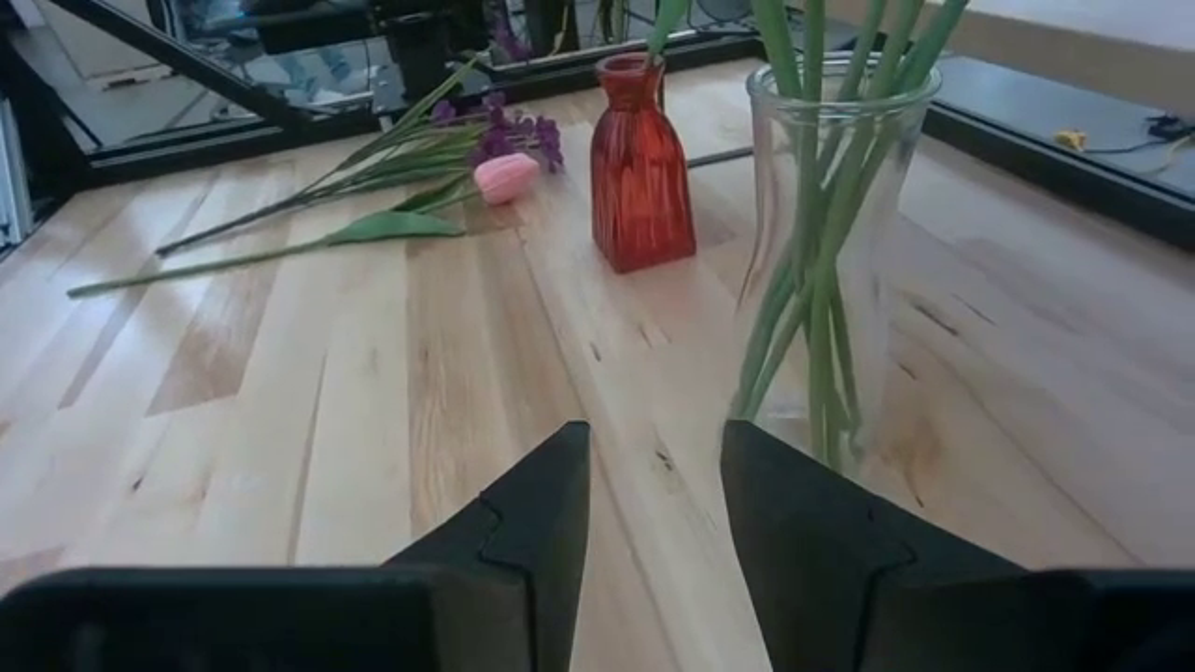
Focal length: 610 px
What camera-frame translation would place the pink tulip at [505, 176] exactly where the red vase at [645, 239] is (left/right, up/down, forward/back)?
a. left by 9.6 cm; down by 6.2 cm; back by 9.3 cm
b. left by 9.6 cm; up by 6.2 cm; back by 9.3 cm
c. right by 9.6 cm; down by 6.2 cm; back by 9.3 cm
d. right by 9.6 cm; up by 6.2 cm; back by 9.3 cm
Answer:
c
Does the red vase measure more than 9.9 cm in width?
a. Yes
b. No
Answer:
b
